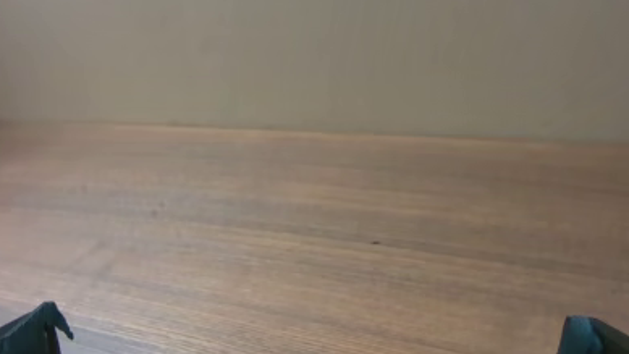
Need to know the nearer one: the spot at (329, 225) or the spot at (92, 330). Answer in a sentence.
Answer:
The closer one is the spot at (92, 330).
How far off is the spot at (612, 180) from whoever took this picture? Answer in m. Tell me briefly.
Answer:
0.498 meters or so.
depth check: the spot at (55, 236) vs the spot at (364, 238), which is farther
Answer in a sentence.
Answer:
That's the spot at (55, 236).
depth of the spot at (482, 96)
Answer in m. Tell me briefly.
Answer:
About 0.596 meters from the camera.
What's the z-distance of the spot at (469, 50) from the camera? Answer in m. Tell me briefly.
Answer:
Around 0.578 meters.
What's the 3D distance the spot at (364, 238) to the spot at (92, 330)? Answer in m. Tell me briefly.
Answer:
Around 0.229 meters.
